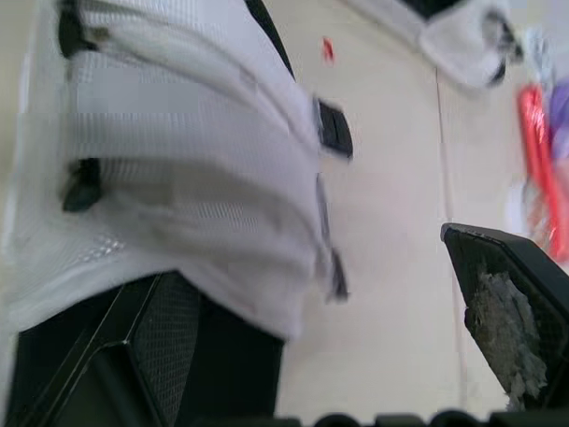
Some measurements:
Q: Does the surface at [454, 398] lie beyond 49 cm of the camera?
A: Nope
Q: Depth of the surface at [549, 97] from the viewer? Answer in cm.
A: The camera is 43.0 cm from the surface at [549, 97].
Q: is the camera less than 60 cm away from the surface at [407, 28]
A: Yep
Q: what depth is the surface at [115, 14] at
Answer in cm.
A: Maybe 7.2 cm.
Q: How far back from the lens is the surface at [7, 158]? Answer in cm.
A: It's roughly 11.2 cm from the lens.
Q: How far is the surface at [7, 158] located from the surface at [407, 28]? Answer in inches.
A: approx 10.2 in
